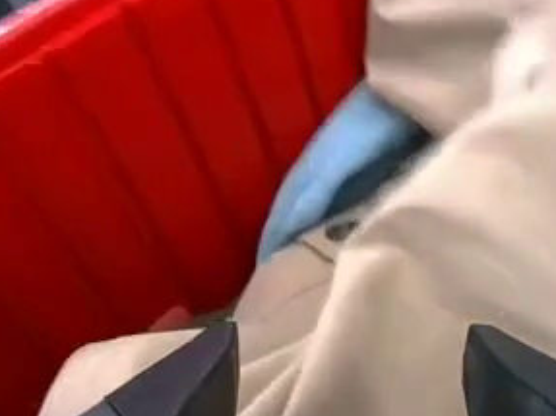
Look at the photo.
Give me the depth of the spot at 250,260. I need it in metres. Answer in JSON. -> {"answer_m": 0.304}
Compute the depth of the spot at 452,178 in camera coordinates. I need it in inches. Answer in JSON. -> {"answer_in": 6.3}
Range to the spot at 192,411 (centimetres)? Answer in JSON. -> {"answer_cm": 7.9}
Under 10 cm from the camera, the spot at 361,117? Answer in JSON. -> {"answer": false}
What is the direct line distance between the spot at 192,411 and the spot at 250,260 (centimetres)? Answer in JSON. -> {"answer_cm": 22.6}
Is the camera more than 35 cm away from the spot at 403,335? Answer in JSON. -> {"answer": false}
